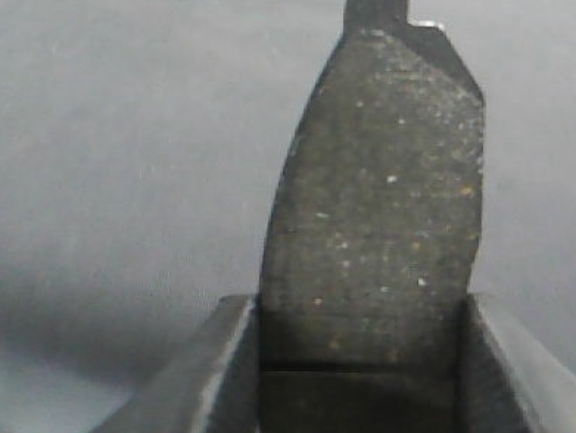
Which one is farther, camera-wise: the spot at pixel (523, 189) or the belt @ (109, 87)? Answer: The belt @ (109, 87) is the farther one.
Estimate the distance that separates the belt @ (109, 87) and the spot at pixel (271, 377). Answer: They're about 515 mm apart.
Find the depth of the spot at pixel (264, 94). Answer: The spot at pixel (264, 94) sits about 594 mm away.
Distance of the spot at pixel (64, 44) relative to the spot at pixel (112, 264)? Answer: 291 mm
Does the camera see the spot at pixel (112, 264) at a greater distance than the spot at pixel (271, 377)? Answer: yes
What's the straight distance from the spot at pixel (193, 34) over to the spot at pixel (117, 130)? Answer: 162 mm
